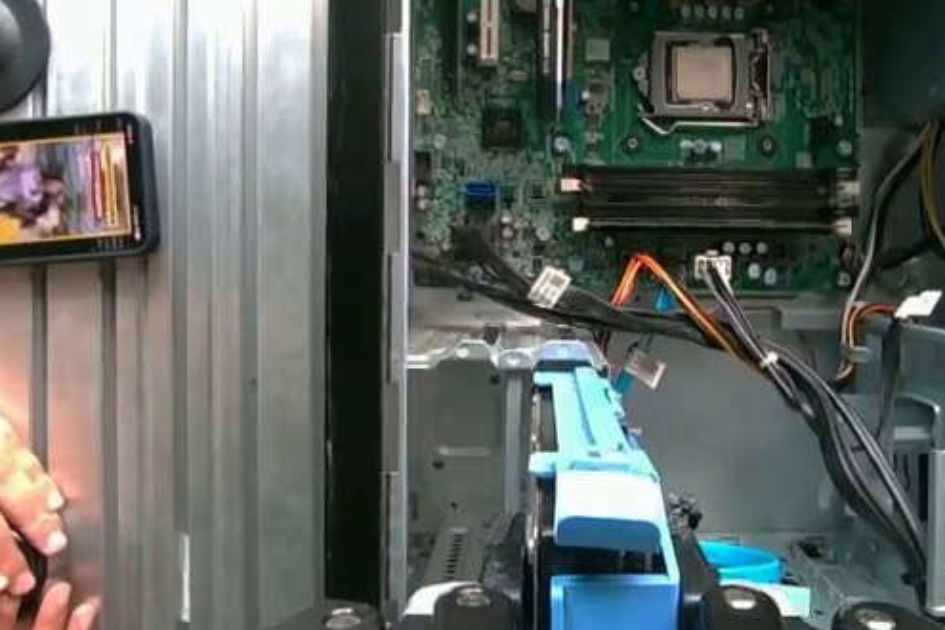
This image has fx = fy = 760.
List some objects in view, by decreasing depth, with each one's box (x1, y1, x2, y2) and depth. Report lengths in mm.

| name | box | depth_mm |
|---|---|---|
| black cable bundle | [412, 231, 928, 601] | 325 |
| blue plastic ring | [701, 540, 783, 584] | 251 |
| blue plastic bracket | [529, 368, 668, 554] | 132 |

